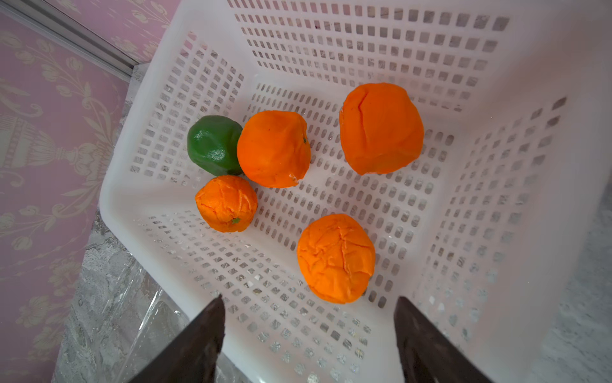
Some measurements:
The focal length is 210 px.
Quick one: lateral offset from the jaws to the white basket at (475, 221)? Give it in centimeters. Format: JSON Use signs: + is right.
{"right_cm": 11.8}
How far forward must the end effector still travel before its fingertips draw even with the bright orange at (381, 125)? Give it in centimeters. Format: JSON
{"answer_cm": 11.3}
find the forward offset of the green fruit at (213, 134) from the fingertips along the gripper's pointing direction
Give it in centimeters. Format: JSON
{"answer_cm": 16.7}
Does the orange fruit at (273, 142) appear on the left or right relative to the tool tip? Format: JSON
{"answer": "left"}
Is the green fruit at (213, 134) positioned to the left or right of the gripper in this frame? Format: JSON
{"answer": "left"}
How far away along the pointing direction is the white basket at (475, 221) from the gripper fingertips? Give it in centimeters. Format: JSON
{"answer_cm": 6.4}
